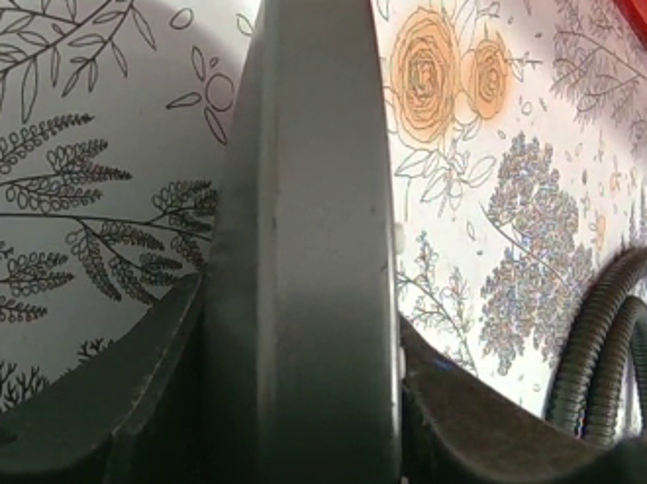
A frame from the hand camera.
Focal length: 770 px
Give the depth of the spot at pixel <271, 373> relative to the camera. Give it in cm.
7.9 centimetres
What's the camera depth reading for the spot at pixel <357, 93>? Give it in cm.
8.9 centimetres
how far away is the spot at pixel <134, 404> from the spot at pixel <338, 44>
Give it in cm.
4.8 centimetres
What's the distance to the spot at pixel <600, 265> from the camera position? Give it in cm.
37.3 centimetres
